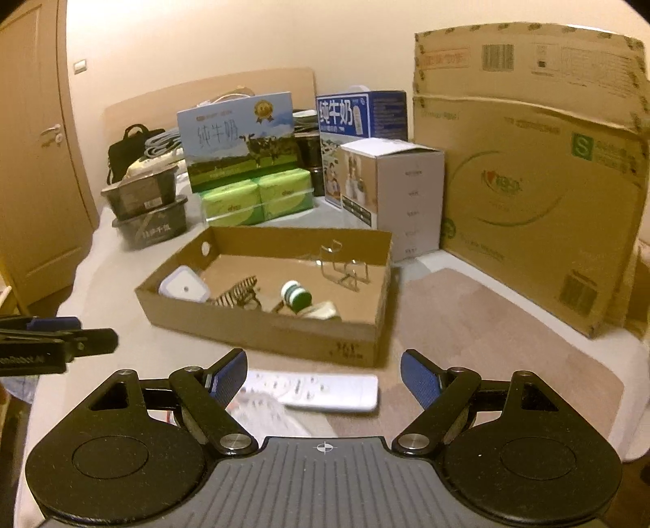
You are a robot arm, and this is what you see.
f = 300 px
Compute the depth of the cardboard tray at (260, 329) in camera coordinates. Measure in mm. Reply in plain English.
Maybe 331 mm.
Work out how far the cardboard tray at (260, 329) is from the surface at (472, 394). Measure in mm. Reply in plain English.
Looks like 280 mm.
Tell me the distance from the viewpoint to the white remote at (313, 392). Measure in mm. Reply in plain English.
Close to 284 mm.
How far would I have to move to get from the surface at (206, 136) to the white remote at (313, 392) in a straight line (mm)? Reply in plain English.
My estimate is 594 mm.
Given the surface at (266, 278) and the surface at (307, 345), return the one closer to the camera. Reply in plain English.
Going with the surface at (307, 345).
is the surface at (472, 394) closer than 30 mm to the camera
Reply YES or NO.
NO
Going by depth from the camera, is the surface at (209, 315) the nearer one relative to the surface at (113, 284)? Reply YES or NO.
YES
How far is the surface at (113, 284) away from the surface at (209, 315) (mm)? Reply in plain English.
~349 mm
